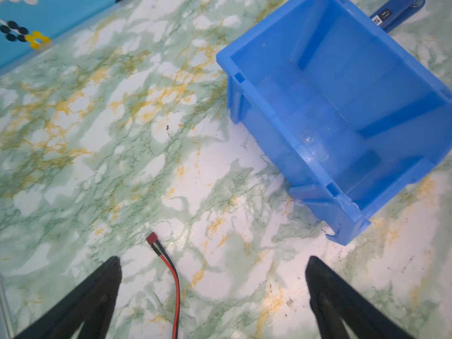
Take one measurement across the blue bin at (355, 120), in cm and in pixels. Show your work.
Actual span ≈ 24.4 cm
Opposite edges: (264, 20), (408, 183)
Span in pixels = sqrt((408 - 264)^2 + (183 - 20)^2) = 217 px
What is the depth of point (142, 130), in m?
0.315
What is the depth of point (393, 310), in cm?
24.6
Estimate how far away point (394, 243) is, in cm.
26.0
